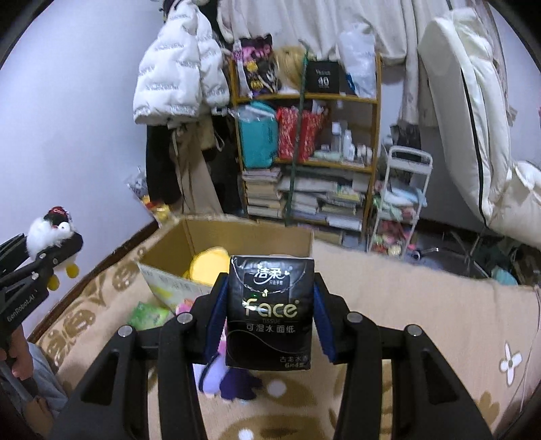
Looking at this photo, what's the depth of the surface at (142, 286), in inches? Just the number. 14.9
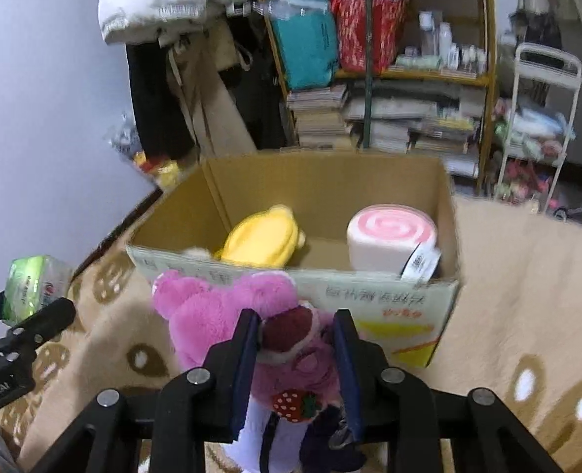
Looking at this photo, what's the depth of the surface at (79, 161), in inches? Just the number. 36.4
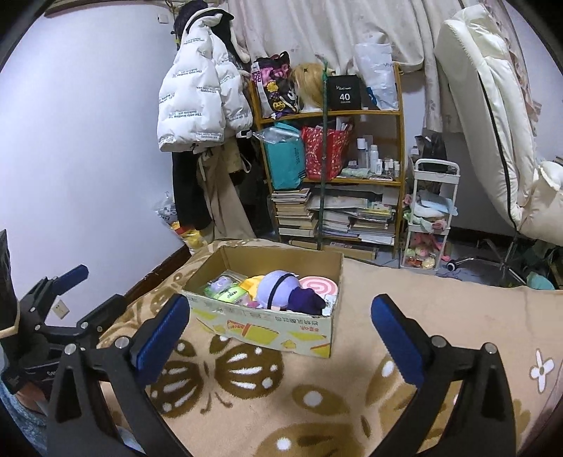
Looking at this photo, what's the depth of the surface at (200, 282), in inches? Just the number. 14.6
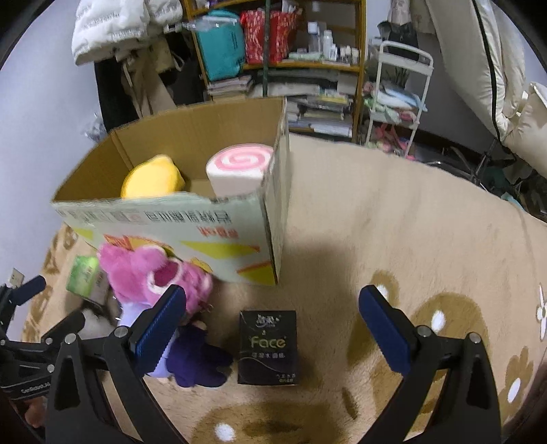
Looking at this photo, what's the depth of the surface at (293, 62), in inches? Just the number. 25.3
